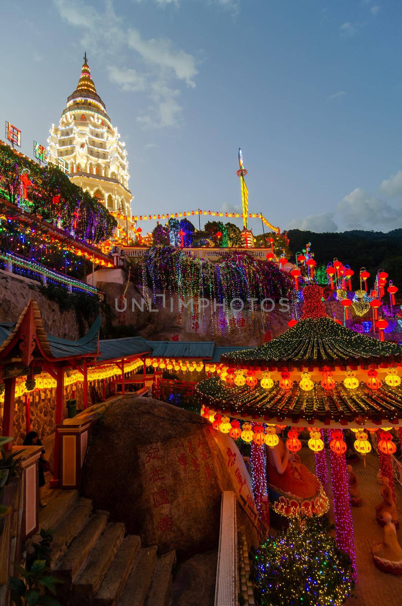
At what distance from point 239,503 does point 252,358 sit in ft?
12.2

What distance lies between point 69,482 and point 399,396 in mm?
7091

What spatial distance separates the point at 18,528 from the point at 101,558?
197 cm

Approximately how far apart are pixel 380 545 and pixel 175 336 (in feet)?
55.9

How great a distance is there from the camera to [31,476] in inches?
195

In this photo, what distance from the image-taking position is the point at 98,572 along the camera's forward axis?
4840 millimetres

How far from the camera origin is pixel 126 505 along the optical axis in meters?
6.34

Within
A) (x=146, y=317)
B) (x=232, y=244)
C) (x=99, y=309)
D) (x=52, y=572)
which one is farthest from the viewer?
(x=232, y=244)

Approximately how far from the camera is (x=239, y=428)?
767 centimetres

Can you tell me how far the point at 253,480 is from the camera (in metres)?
8.97

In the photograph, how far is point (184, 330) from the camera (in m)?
24.0

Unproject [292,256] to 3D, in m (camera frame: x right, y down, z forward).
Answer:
(16.99, -8.58, 56.44)

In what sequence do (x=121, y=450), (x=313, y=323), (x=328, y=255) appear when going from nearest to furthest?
(x=121, y=450)
(x=313, y=323)
(x=328, y=255)

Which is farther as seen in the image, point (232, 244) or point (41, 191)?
point (232, 244)

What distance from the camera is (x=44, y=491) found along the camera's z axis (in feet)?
21.1

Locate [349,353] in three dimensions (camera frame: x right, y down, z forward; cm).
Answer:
(306, 105, 627)

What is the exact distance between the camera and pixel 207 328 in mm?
24062

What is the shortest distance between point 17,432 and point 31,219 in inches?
617

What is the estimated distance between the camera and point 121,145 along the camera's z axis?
55938 millimetres

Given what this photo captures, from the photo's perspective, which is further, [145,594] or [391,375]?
[391,375]

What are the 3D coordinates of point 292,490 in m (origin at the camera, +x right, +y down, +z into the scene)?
(2.63, 5.43, 8.75)

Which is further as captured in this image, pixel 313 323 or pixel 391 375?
pixel 313 323

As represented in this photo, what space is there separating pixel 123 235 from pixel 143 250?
16893 mm
